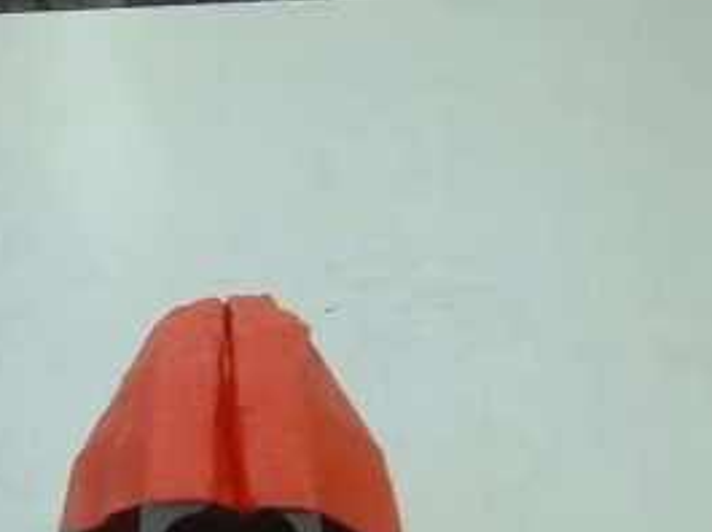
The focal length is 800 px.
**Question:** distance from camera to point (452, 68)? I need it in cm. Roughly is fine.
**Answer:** 52 cm

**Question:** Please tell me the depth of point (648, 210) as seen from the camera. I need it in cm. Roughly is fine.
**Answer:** 34 cm

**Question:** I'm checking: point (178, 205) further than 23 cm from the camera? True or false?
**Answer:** True

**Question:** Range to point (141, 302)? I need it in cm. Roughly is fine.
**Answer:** 28 cm

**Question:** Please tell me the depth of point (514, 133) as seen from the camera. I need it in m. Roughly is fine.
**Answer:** 0.42 m

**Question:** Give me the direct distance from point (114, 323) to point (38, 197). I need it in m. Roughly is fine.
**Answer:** 0.13 m

